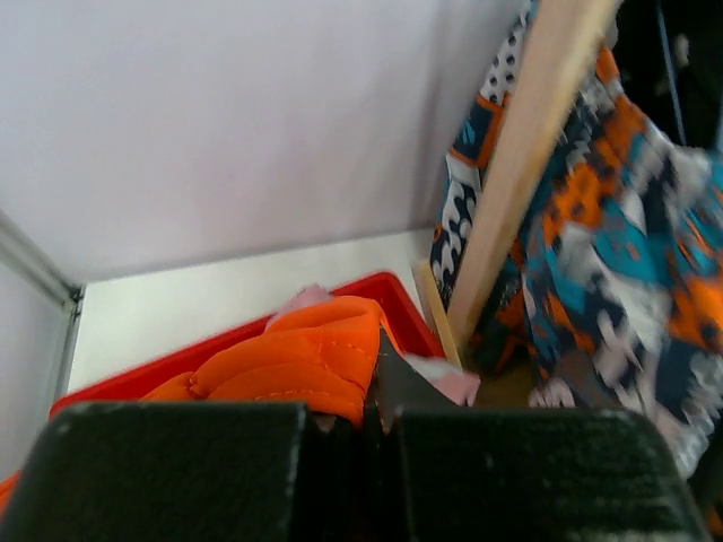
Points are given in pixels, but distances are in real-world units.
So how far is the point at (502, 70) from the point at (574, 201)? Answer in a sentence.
Going straight from the point at (502, 70) to the point at (574, 201) covers 25.4 centimeters.
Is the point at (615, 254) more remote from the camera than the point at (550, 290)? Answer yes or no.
no
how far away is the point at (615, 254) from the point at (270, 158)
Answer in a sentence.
A straight line from the point at (270, 158) to the point at (615, 254) would be 40.9 centimeters long.
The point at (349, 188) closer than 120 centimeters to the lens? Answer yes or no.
yes
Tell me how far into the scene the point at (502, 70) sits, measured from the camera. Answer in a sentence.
The camera depth at the point at (502, 70) is 48.1 centimeters.
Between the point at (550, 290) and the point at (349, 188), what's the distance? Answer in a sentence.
A string stretched from the point at (550, 290) to the point at (349, 188) would measure 36.3 centimeters.
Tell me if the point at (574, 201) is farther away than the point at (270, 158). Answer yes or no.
no
